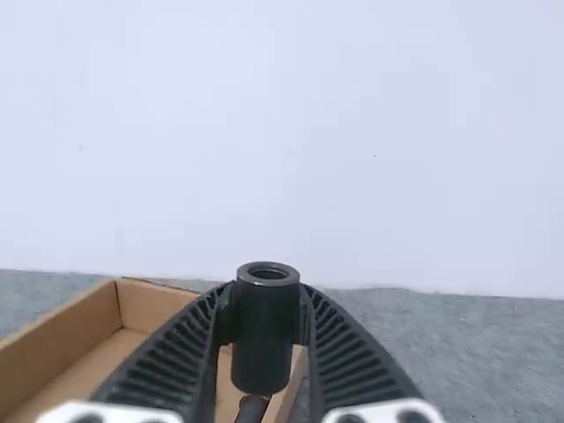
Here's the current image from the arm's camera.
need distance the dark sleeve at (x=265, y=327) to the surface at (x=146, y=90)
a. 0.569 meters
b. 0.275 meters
b.
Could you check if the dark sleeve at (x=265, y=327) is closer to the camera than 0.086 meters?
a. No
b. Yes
a.
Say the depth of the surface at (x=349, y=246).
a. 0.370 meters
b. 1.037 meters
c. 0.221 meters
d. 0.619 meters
a.
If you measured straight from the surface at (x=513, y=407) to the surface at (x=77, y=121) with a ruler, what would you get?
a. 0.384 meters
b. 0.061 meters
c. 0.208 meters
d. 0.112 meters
a.
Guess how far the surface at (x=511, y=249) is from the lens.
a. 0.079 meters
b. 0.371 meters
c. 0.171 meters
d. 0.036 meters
b.
